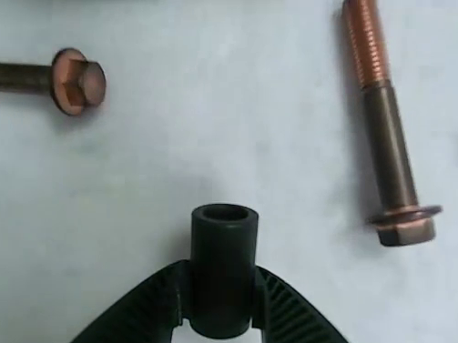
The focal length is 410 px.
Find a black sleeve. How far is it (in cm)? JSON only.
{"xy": [224, 264], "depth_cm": 11.7}
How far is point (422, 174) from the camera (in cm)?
13.0
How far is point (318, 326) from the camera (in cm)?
10.3
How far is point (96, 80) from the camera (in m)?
0.13
